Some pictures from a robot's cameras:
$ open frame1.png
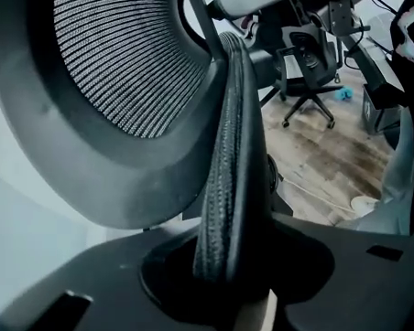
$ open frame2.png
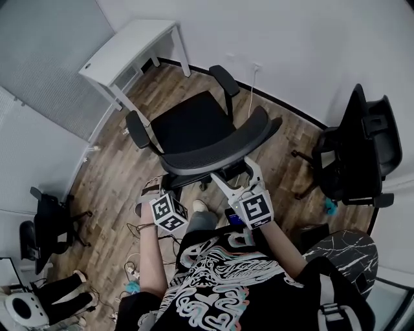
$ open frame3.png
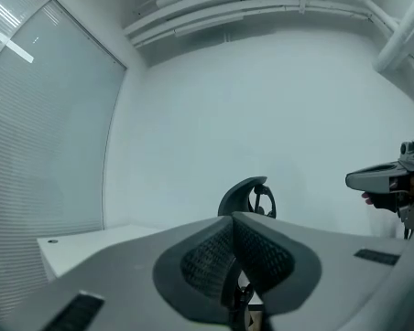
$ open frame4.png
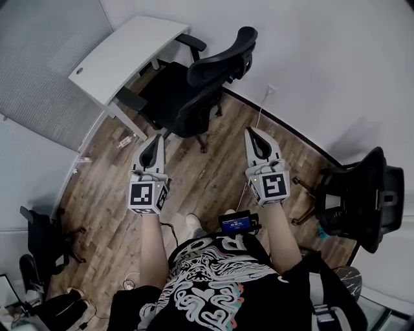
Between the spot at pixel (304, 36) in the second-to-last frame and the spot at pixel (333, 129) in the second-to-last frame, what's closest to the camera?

I'd say the spot at pixel (333, 129) in the second-to-last frame.

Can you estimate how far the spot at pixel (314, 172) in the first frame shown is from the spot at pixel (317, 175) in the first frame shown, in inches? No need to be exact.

Approximately 1 inch.

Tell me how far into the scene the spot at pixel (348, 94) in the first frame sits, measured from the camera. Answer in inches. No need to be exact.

The camera is 26 inches from the spot at pixel (348, 94) in the first frame.

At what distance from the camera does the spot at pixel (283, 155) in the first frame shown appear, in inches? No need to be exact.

38 inches, roughly.

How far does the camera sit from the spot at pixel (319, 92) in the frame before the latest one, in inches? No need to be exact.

About 31 inches from the camera.

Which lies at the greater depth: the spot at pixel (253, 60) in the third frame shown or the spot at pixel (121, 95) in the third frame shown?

the spot at pixel (121, 95) in the third frame shown

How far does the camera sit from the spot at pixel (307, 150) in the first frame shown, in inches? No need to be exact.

The camera is 33 inches from the spot at pixel (307, 150) in the first frame shown.

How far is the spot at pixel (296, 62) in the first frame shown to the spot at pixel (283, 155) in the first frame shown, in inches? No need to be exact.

It comes to 26 inches.

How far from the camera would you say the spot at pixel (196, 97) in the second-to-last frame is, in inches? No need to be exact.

Depth: 47 inches.

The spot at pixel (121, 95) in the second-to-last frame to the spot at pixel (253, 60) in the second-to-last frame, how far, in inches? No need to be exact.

About 55 inches.

